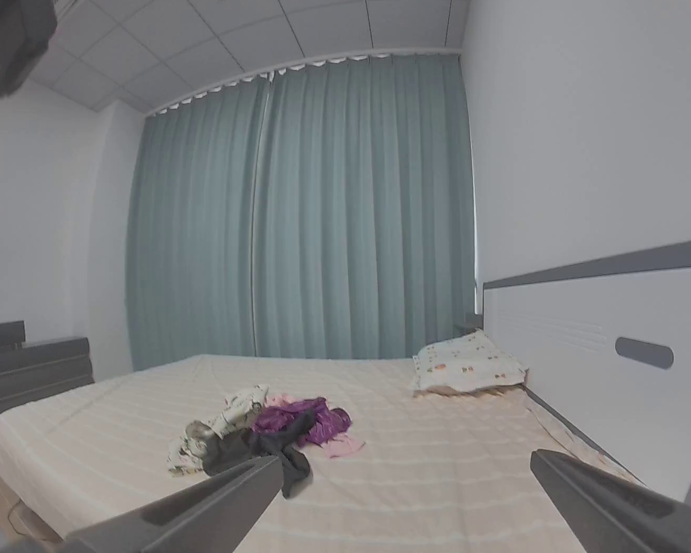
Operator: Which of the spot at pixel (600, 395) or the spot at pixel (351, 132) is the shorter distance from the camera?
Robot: The spot at pixel (600, 395).
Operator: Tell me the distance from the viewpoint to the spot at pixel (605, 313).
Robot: 0.42 meters.
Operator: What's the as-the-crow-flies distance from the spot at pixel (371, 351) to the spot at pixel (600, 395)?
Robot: 1.62 meters.
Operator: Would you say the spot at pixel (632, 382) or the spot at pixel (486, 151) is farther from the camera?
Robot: The spot at pixel (486, 151).
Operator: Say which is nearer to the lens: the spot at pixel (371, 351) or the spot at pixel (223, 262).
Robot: The spot at pixel (371, 351).
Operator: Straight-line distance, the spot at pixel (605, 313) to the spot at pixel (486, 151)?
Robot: 1.35 meters.
